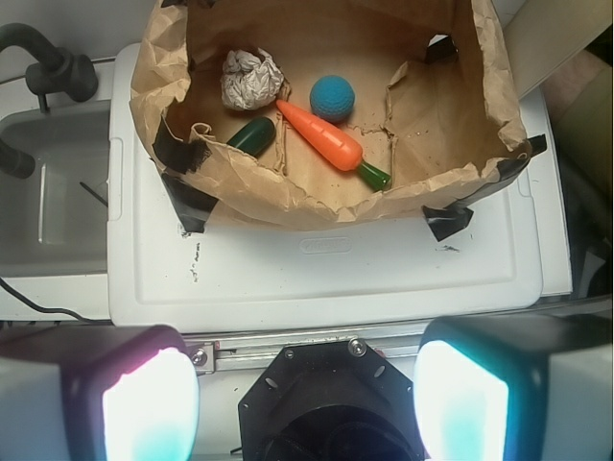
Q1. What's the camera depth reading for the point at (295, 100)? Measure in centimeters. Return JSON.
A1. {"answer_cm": 30.6}

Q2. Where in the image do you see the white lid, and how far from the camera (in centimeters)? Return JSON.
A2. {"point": [326, 268], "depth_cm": 28.9}

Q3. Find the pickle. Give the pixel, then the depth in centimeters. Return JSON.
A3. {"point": [252, 135], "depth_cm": 28.3}

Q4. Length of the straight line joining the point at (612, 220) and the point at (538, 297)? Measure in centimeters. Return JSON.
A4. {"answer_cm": 13.7}

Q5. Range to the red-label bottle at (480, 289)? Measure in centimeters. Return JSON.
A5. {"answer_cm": null}

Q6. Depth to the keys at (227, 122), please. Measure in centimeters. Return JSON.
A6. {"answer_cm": null}

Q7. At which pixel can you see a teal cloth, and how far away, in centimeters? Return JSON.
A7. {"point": null, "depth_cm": null}

